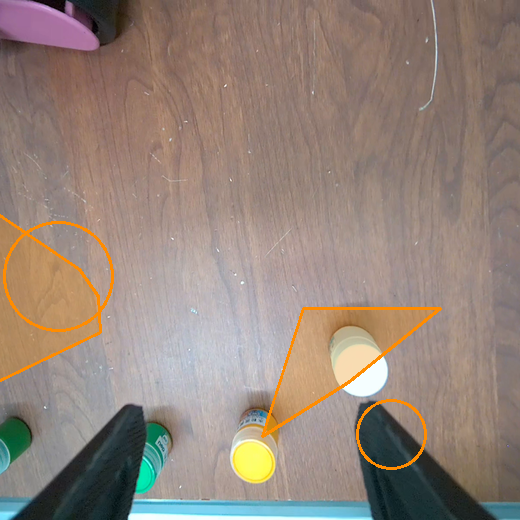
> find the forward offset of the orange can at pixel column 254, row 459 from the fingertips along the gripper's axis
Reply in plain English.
Approximately 0.062 m.
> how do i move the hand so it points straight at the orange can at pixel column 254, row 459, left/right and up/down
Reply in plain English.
Needs 0.002 m to the left and 0.124 m down to point at the orange can at pixel column 254, row 459.
